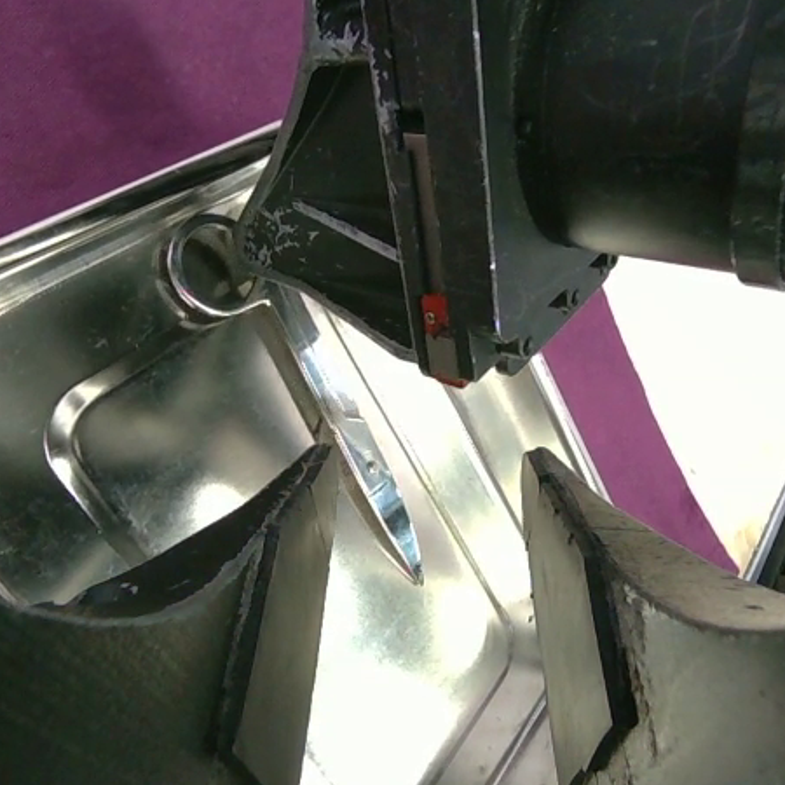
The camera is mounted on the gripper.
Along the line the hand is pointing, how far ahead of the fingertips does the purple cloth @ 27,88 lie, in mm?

80 mm more.

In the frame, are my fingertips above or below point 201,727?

The fingertips appear above point 201,727 in the frame.

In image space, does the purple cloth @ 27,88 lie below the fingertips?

No.

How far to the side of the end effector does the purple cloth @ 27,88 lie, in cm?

For the purple cloth @ 27,88: 10 cm to the left.

